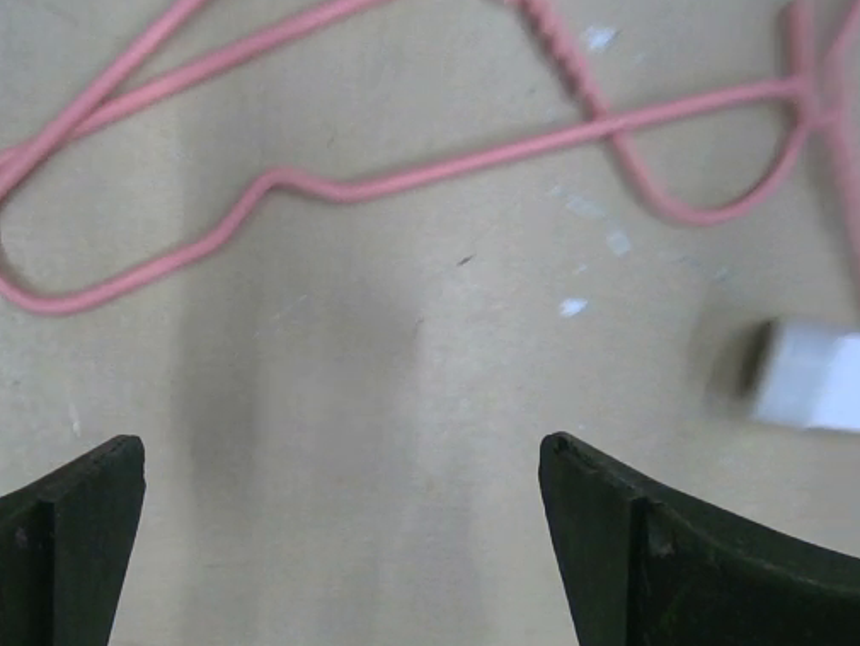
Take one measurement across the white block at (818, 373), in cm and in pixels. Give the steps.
Actual size: about 3.1 cm
Opposite edges: (814, 426), (823, 325)
Size in the image = sqrt((823 - 814)^2 + (426 - 325)^2) = 101 px
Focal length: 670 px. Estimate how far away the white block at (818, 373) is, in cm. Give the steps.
Distance = focal length * actual size / size in the image = 670 * 3.1 / 101 = 20.6 cm
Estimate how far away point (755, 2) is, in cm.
17.9
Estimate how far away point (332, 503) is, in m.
0.20
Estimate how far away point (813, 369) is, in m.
0.19
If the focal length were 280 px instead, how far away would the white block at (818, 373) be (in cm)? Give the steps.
Distance = focal length * actual size / size in the image = 280 * 3.1 / 101 = 8.6 cm
